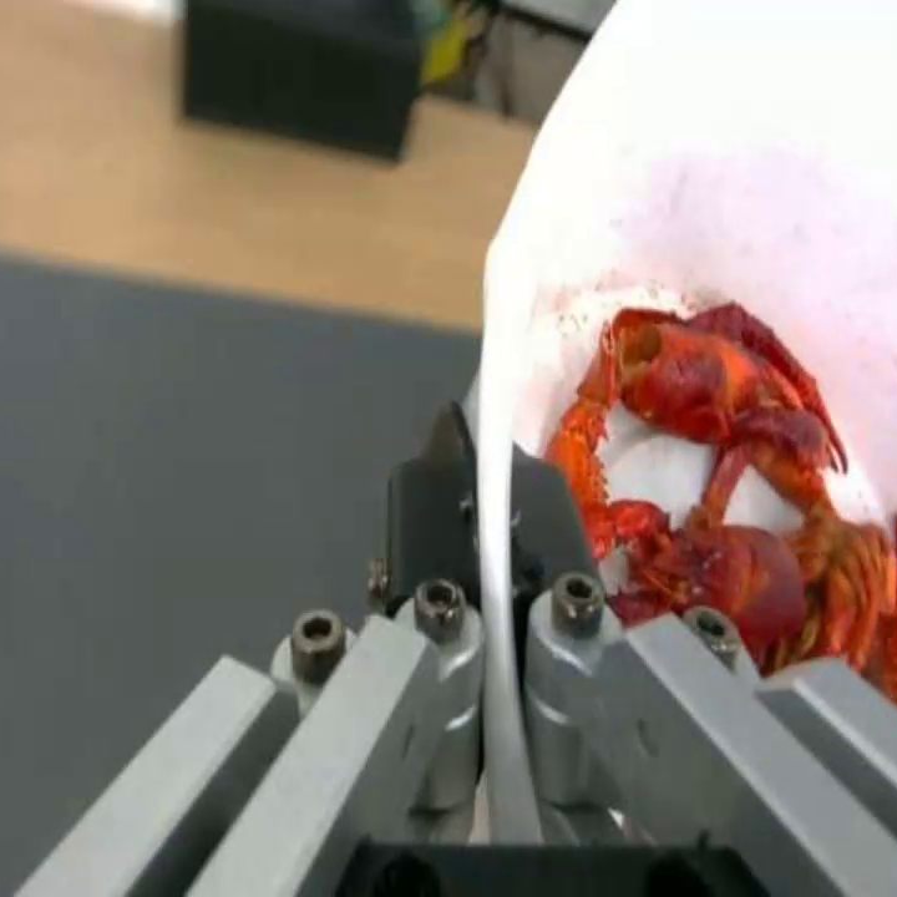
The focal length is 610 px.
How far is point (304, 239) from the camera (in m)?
0.49
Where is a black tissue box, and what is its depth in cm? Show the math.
Location: (314, 70)
Opposite edges: (182, 79), (419, 79)
Size in the image = 419 − 182 = 237 px
Actual size ≈ 19.7 cm
Distance = focal length × actual size ÷ size in the image = 610 × 19.7 ÷ 237 = 50.7 cm
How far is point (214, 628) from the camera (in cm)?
32.7
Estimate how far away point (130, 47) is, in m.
0.55
